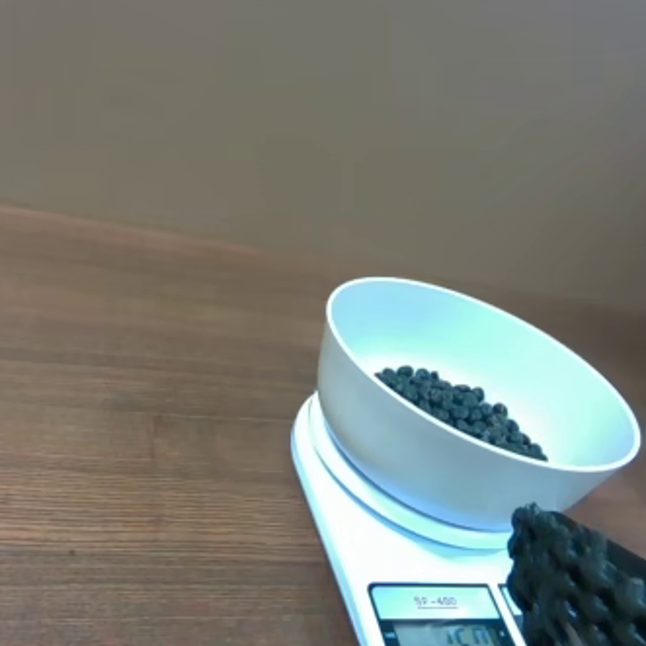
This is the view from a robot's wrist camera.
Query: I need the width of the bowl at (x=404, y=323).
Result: 13.6 centimeters
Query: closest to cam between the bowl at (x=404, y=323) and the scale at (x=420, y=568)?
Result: the scale
